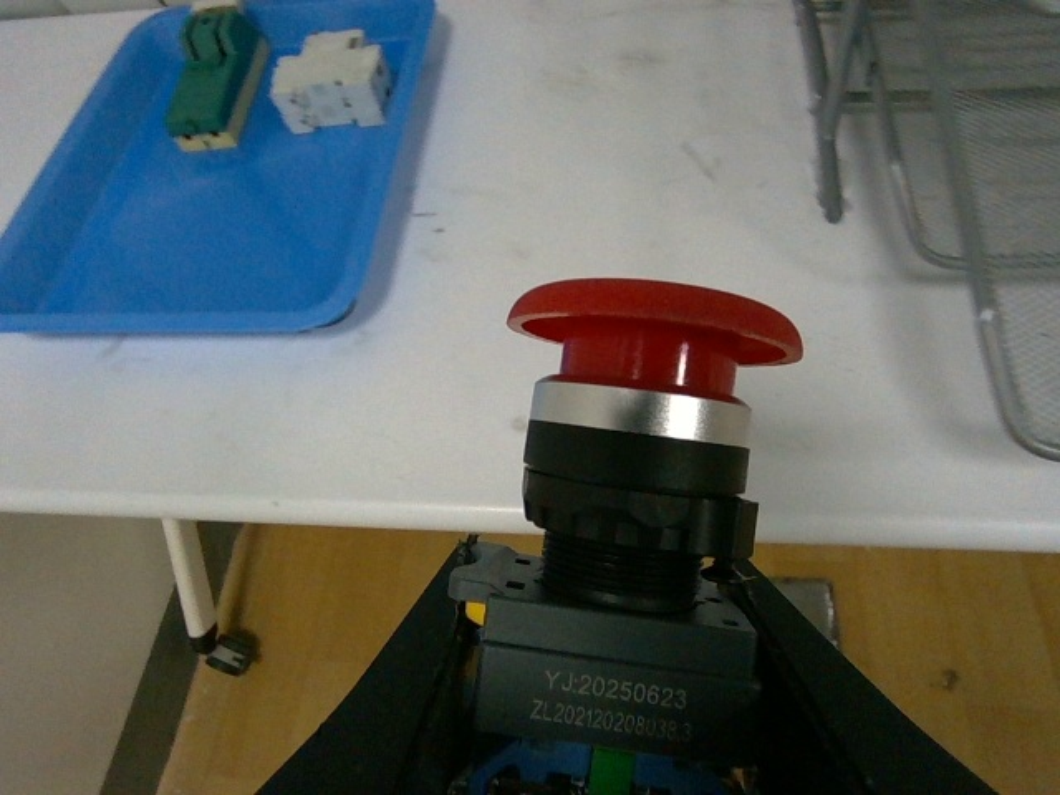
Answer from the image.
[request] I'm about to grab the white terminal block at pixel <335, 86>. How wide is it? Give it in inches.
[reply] I'd say 3.3 inches.
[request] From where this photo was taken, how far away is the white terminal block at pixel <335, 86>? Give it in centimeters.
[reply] It's 47.8 centimeters away.
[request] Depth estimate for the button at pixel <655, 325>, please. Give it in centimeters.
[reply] Somewhere near 7.8 centimeters.
